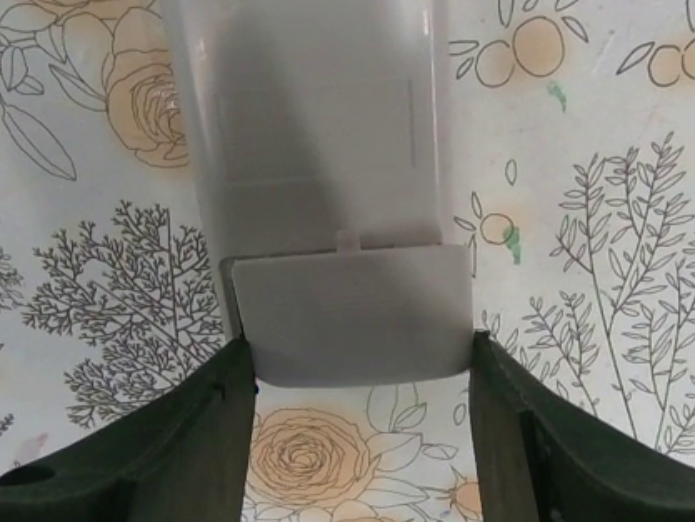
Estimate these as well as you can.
Question: Measured from the camera, is point (19, 266) farther than point (540, 15)? True or false?
Answer: True

Question: In this picture, how far from the camera is the battery cover at (345, 312) in mm? No need to be exact.
Answer: 140

Question: Tell me whether point (560, 2) is closer to the camera than point (304, 397). True or false?
Answer: True

